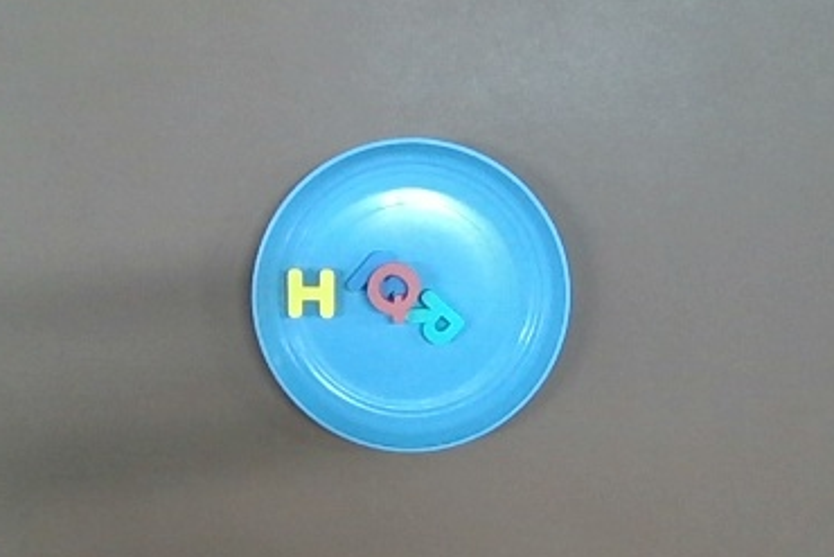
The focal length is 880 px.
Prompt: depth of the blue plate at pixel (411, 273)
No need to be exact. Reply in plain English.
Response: Measured from the camera, the blue plate at pixel (411, 273) is 55 cm away.

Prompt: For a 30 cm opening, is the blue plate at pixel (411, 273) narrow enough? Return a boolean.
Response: true

